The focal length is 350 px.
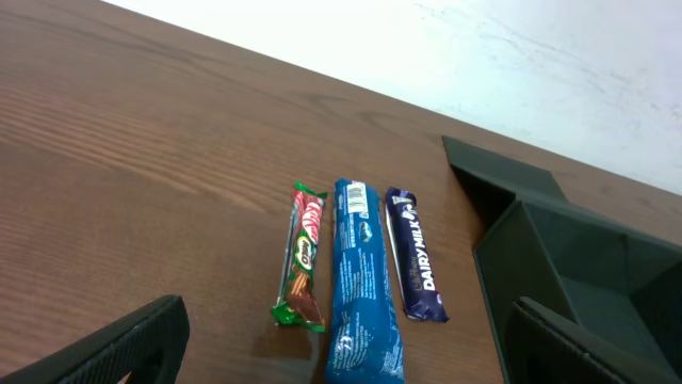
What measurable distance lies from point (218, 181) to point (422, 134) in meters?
0.33

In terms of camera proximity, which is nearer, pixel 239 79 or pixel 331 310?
pixel 331 310

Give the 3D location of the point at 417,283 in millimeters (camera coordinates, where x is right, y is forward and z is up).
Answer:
(60, 285, -75)

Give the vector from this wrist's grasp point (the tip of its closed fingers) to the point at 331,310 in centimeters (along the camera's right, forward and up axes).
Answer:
(-0.8, 17.1, -5.7)

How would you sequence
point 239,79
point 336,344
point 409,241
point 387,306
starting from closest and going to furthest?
point 336,344 < point 387,306 < point 409,241 < point 239,79

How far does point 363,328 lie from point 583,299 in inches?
11.08

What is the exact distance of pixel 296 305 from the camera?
0.758 feet

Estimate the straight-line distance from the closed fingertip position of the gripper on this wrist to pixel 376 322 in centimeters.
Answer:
13.8

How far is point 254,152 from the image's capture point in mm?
379

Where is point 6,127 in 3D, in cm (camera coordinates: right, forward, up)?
(-29.5, 30.0, 5.7)

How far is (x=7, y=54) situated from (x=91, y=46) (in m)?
0.08

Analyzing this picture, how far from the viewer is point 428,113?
0.60 metres

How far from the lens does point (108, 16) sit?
50.9cm

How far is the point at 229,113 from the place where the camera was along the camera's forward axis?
0.42 metres

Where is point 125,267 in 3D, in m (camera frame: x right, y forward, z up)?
(-0.154, 0.242, -0.053)

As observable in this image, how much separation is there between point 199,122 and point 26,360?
0.26 m

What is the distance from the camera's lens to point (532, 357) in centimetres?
8.2

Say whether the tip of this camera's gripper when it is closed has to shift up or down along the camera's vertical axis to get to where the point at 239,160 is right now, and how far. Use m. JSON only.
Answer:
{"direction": "up", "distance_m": 0.067}

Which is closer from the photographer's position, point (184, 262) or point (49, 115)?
point (184, 262)

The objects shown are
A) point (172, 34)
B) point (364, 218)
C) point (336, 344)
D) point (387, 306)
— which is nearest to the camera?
point (336, 344)

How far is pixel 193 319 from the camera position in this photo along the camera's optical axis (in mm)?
230

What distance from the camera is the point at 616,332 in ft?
1.12

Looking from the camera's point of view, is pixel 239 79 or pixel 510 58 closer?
pixel 239 79

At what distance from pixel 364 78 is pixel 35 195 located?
47.9 cm

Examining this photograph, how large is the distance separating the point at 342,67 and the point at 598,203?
47.4 centimetres

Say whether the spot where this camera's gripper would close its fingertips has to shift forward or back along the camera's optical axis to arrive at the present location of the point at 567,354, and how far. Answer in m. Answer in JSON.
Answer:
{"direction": "back", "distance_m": 0.026}

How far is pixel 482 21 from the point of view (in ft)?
1.75
